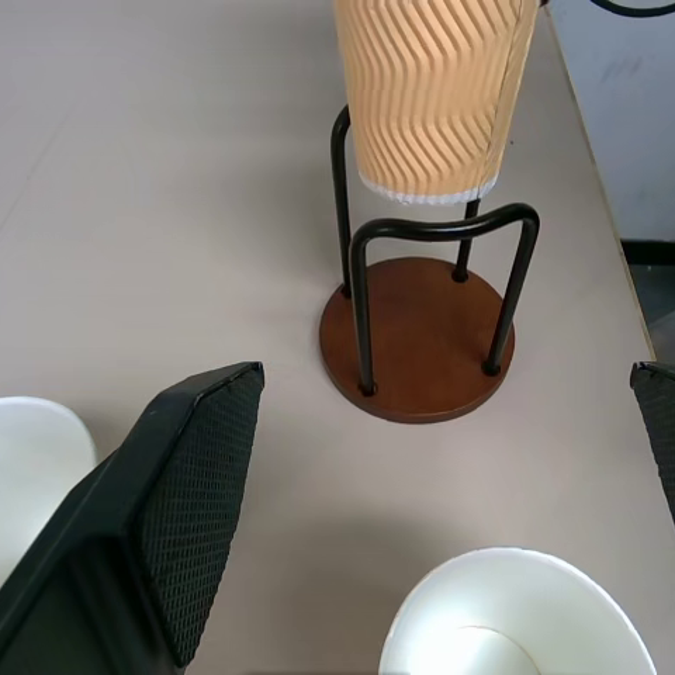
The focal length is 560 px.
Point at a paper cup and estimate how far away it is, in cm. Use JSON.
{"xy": [435, 66], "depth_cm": 16.4}
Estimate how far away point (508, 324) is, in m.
0.245
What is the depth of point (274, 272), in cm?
32.4
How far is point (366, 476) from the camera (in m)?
0.260
